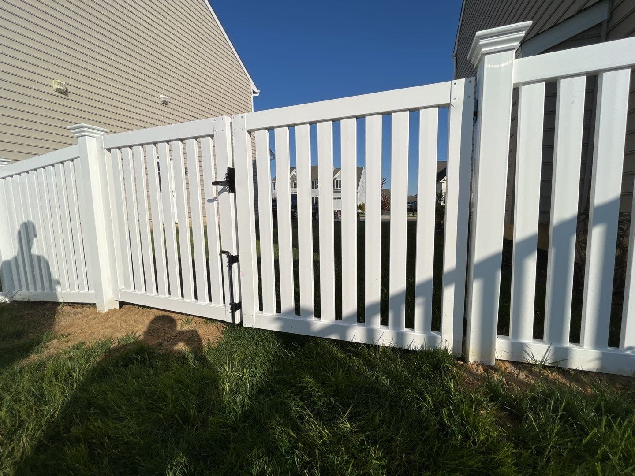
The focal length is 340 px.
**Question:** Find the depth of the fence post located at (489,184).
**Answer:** 121.8 centimeters from the camera.

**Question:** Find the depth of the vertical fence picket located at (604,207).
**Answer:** 114.7 centimeters from the camera.

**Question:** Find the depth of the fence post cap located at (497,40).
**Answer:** 115.7 centimeters from the camera.

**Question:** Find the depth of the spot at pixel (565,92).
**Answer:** 115.5 centimeters from the camera.

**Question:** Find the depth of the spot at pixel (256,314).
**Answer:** 161.5 centimeters from the camera.

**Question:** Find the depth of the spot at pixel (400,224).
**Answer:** 134.7 centimeters from the camera.

